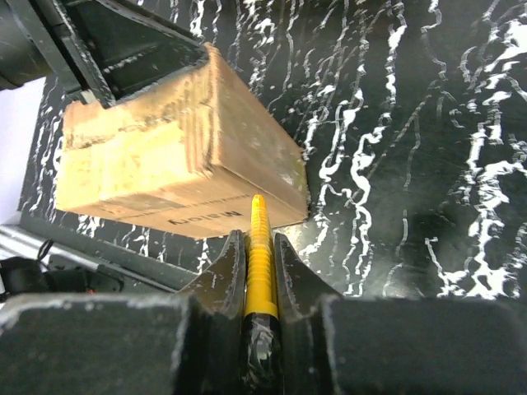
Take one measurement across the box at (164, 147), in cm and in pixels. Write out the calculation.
Real size ≈ 21.9 cm
Edges: (61, 164), (282, 129)
Size in the image = sqrt((282 - 61)^2 + (164 - 129)^2) = 224 px
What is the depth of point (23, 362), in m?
0.030
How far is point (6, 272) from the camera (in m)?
0.452
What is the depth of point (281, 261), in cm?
10.7
